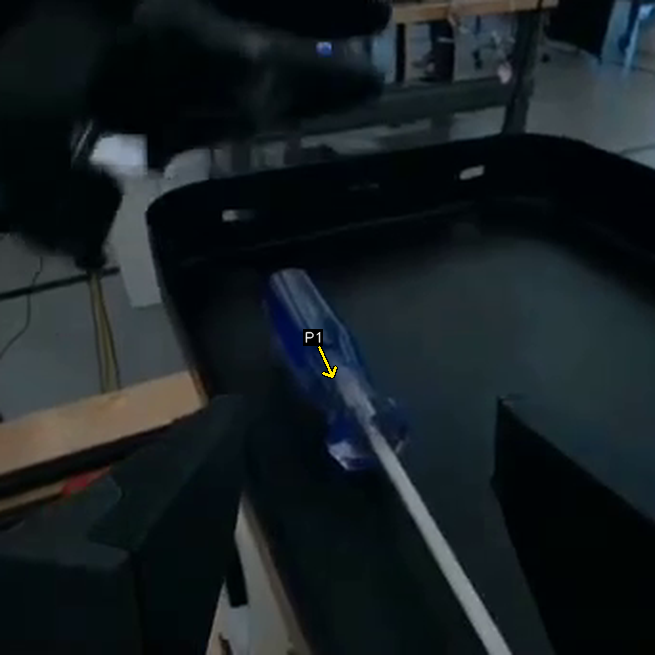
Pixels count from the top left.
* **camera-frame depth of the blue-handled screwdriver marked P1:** 20 centimetres
